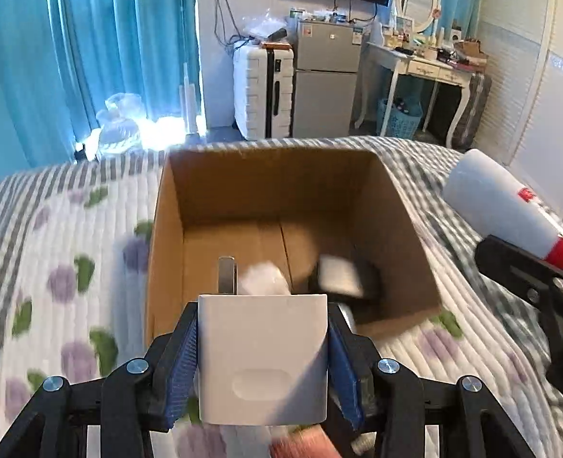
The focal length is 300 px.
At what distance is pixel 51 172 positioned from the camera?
14.42 inches

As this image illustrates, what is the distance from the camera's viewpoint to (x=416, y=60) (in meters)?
1.464

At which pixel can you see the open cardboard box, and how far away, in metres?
(407, 237), 0.250 metres

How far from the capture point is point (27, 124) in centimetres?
97.9

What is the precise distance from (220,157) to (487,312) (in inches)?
13.83

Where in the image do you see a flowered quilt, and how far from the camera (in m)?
(48, 290), 0.242 m

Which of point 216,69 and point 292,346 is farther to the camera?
point 216,69

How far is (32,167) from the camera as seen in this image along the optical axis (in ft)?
3.436

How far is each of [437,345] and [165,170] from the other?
0.326 meters

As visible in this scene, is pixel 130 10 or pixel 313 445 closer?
pixel 313 445

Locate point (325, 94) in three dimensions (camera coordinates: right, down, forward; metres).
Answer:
(0.269, -0.798, 1.621)

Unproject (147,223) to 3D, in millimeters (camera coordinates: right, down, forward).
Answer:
(-161, -7, 330)

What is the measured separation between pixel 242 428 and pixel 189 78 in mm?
2032

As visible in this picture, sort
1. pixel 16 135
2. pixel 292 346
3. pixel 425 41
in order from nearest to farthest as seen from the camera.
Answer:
pixel 292 346 < pixel 16 135 < pixel 425 41

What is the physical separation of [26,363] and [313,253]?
334 mm

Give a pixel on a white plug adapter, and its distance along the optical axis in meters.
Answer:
[263,358], 0.091 meters

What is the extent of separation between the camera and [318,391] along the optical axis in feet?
0.304

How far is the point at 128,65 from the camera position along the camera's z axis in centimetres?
154.7

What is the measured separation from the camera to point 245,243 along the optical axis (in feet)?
1.084

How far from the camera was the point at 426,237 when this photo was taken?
14.74 inches
